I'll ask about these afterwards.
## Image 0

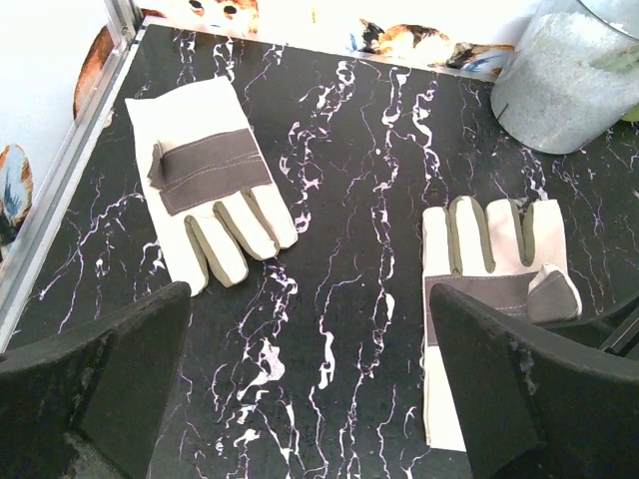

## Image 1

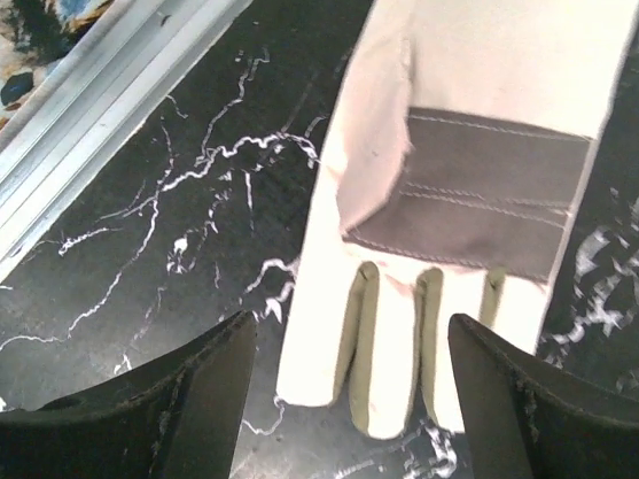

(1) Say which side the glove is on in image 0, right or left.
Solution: Left.
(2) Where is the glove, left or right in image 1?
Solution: Right.
